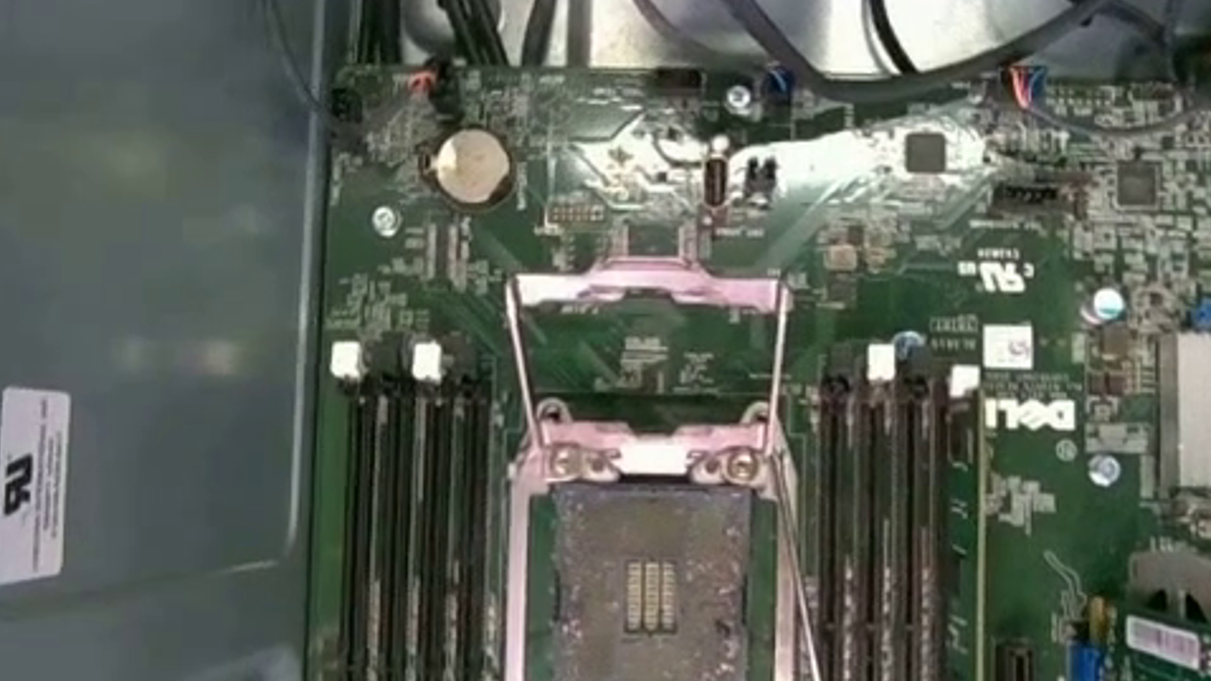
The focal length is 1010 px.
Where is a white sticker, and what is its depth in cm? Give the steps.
Position in the image: (31, 474)
Edges: (25, 579), (34, 390)
Span in pixels = √((34 - 25)² + (579 - 390)²) = 189 px
Actual span ≈ 3.0 cm
Depth = focal length × actual span / span in pixels = 1010 × 3.0 / 189 = 16.0 cm
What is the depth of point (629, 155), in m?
0.27
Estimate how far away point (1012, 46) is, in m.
0.27
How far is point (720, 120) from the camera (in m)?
0.28
